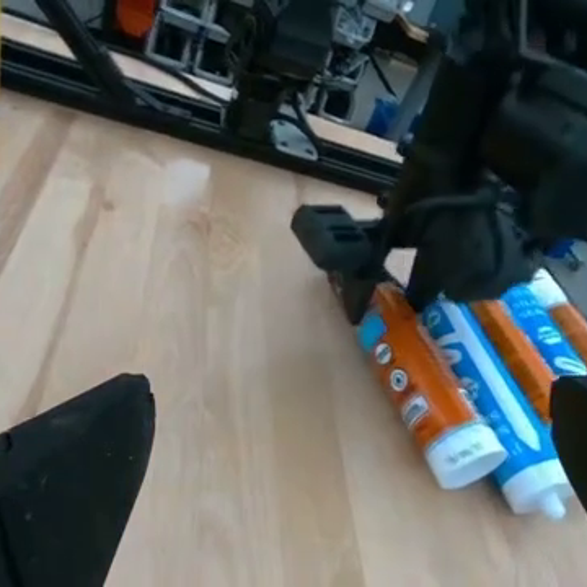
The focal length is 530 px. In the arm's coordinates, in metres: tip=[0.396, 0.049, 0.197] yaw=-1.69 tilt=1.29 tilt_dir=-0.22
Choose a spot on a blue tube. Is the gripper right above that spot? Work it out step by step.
Blue tube: pixel (532, 318)
Spot straight below the gripper: below the image
Gap right in the image ≈ 0.263 m
Gap up in the image ≈ 0.290 m
Image right, in the arm's axes = (cos(yaw), sin(yaw)) = (cos(-1.69), sin(-1.69)) = (-0.119, -0.993)
Image up, in the arm's axes = (-sin(yaw), cos(yaw)) = (0.993, -0.119)
Move = gap right · image right + gap up · image up = 0.263 · (-0.119, -0.993) + 0.290 · (0.993, -0.119) = (0.257, -0.296) m
Target = tip + move = (0.396, 0.049) + (0.257, -0.296) = (0.653, -0.247) m
Length of the move = √(0.257² + (-0.296)²) = 0.392 m
Lined up (within 0.02 m)? 0.392 ≥ 0.02, so no
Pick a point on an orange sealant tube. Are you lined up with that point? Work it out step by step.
Orange sealant tube: pixel (455, 439)
Spot straight below the gripper: below the image
Gap right in the image ≈ 0.152 m
Gap up in the image ≈ 0.139 m
Image right, in the arm's axes = (cos(yaw), sin(yaw)) = (cos(-1.69), sin(-1.69)) = (-0.119, -0.993)
Image up, in the arm's axes = (-sin(yaw), cos(yaw)) = (0.993, -0.119)
Move = gap right · image right + gap up · image up = 0.152 · (-0.119, -0.993) + 0.139 · (0.993, -0.119) = (0.120, -0.167) m
Target = tip + move = (0.396, 0.049) + (0.120, -0.167) = (0.516, -0.118) m
Length of the move = √(0.120² + (-0.167)²) = 0.206 m
Lined up (within 0.02 m)? 0.206 ≥ 0.02, so no
